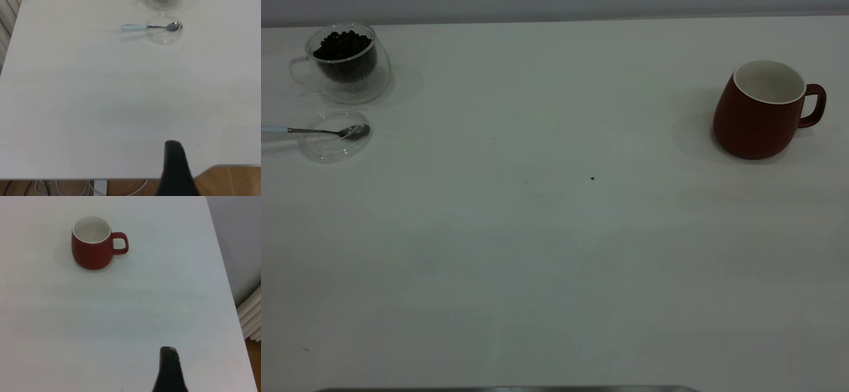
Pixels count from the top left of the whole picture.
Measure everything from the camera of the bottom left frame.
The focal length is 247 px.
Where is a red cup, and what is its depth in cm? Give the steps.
Pixel: (93, 245)
Edge pixels: (81, 218), (110, 262)
Apparent size = √((110 − 81)² + (262 − 218)²) = 53 px
Real size ≈ 11.0 cm
Depth = focal length × real size / apparent size = 247 × 11.0 / 53 = 51.3 cm
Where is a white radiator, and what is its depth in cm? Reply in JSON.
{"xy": [250, 318], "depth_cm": 111.8}
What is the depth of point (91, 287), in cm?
52.8
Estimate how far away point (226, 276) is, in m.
0.57
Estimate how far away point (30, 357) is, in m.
0.44
